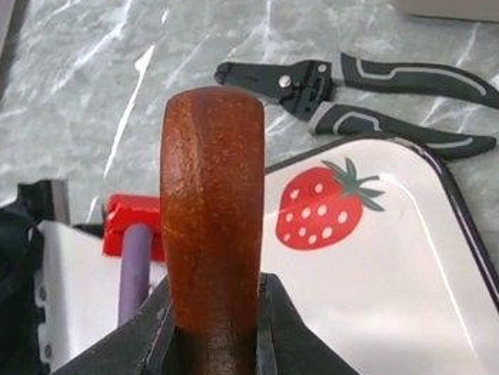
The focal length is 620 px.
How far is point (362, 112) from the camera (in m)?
0.36
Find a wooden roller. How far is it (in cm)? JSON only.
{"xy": [210, 158], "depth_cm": 8.3}
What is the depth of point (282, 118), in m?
0.39
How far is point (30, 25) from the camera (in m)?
0.48
